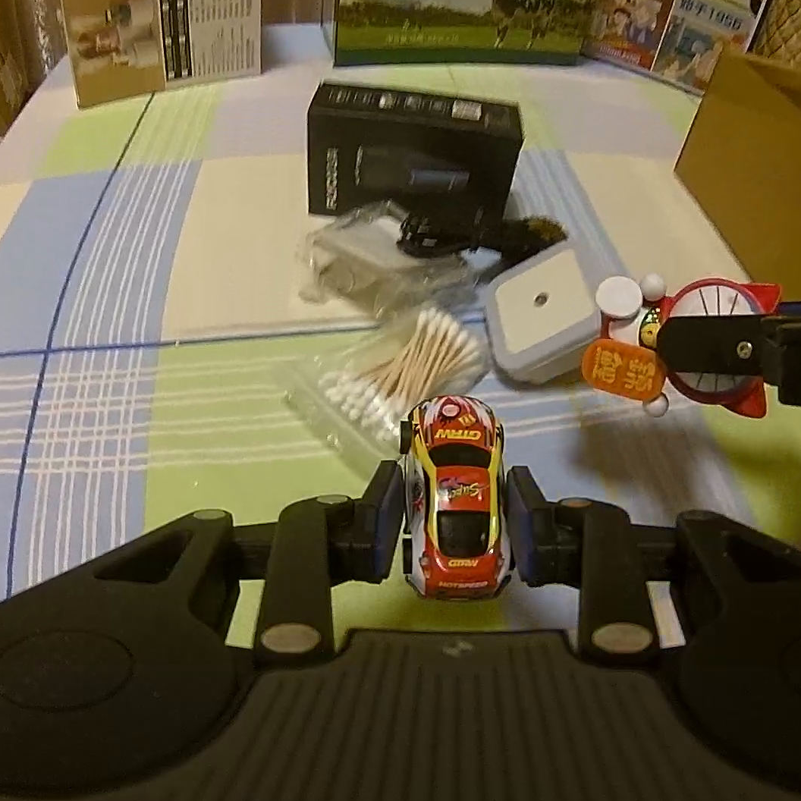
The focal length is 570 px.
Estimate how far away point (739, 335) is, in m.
0.151
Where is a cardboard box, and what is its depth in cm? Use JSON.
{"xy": [158, 10], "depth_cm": 37.9}
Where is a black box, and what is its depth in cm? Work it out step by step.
Pixel: (435, 154)
Edge pixels: (308, 146), (515, 167)
Size in the image = sqrt((515 - 308)^2 + (167 - 146)^2) = 208 px
Actual size ≈ 12.6 cm
Depth = focal length * actual size / size in the image = 570 * 12.6 / 208 = 34.5 cm
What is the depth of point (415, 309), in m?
0.294
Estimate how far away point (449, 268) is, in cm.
30.5
